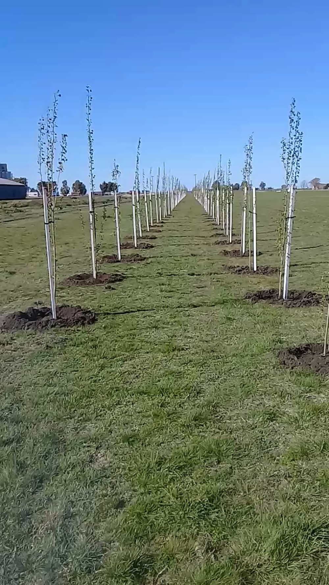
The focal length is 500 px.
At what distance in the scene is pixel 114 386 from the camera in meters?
4.35

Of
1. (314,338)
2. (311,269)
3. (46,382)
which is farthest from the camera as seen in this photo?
(311,269)

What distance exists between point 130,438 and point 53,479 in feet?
2.13

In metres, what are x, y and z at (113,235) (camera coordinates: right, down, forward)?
(-1.95, -2.16, 19.11)

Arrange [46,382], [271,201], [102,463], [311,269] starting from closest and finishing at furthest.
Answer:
1. [102,463]
2. [46,382]
3. [311,269]
4. [271,201]

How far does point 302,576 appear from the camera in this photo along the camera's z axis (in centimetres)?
222

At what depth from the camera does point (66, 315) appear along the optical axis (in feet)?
21.9

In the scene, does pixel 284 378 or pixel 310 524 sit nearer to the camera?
pixel 310 524

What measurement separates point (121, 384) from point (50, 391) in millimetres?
605

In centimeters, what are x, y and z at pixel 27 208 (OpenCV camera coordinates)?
(-1041, -635, 3800)

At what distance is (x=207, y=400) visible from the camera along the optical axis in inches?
158

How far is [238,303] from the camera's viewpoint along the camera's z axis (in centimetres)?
744

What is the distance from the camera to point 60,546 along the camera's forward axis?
7.85 feet

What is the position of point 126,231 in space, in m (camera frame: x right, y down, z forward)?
(-1.58, -2.57, 21.02)

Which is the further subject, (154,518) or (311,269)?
(311,269)

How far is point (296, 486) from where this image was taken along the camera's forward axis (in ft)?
9.40

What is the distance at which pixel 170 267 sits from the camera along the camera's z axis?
10922mm

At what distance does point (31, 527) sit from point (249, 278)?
7.62 meters

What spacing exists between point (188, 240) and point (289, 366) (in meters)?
12.4

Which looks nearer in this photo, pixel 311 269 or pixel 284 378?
pixel 284 378

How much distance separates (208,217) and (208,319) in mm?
23588

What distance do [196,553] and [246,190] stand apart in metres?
11.7

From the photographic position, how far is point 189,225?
23.8 meters
